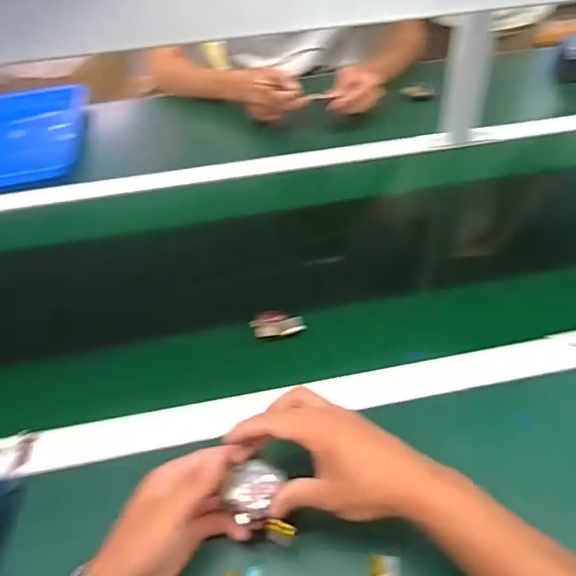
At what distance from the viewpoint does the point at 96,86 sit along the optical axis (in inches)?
89.68

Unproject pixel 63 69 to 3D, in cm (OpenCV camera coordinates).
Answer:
(-97.2, -95.4, 221.9)

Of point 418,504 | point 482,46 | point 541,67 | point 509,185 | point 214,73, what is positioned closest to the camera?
point 418,504

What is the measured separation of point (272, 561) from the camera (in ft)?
1.421

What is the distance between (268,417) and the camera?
1.314 ft

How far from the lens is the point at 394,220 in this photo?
1.296 meters

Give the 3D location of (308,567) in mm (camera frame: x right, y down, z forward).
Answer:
(18, 227, 427)

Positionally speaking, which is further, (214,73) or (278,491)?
(214,73)

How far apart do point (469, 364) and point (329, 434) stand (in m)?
0.236

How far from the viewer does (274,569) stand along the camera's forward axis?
1.408 feet

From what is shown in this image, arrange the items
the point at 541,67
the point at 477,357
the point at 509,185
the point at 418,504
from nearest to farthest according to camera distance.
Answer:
the point at 418,504 → the point at 477,357 → the point at 541,67 → the point at 509,185

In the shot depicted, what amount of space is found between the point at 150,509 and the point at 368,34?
3.375 ft

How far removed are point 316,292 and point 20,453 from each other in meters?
0.971

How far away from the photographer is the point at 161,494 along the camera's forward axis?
402 mm

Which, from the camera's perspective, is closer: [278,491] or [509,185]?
[278,491]

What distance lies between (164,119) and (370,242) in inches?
24.46

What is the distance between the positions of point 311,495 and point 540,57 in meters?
1.010

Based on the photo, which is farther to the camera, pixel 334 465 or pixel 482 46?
pixel 482 46

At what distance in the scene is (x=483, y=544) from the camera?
1.116ft

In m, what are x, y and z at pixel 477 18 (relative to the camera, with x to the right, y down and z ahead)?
(0.276, -0.391, 0.695)

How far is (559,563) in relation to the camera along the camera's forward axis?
1.077 ft

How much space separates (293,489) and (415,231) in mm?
973

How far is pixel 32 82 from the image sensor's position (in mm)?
2185
